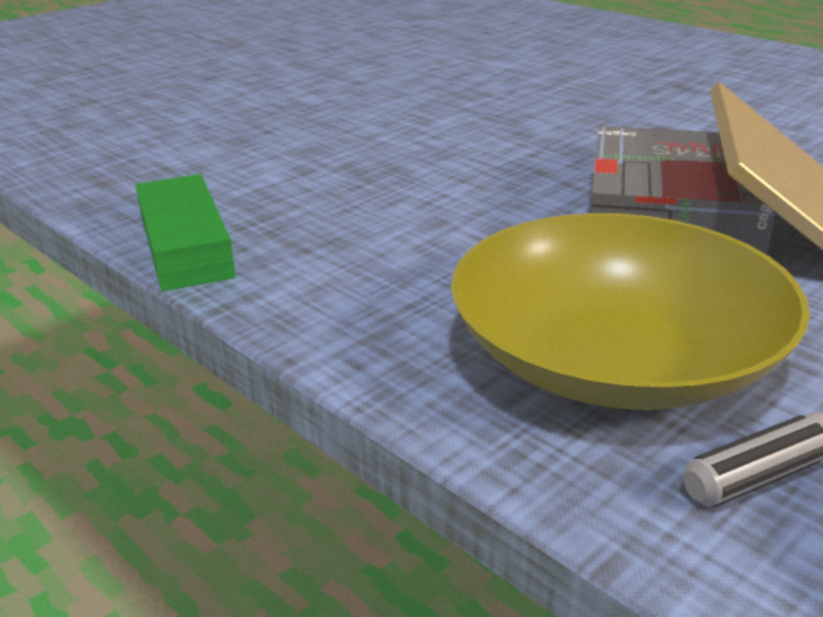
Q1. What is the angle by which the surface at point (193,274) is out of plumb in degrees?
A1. 0°

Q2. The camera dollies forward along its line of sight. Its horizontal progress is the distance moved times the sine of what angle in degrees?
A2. 59°

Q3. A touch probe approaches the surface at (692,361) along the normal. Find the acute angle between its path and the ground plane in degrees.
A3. 90°

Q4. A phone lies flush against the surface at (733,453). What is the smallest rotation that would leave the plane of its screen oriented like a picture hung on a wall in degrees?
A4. 84°

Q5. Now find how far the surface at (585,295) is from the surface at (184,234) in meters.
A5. 0.210 meters

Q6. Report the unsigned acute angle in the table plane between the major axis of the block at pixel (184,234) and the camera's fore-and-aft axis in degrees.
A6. 20°

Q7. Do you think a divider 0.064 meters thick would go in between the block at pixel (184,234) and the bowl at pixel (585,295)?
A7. yes

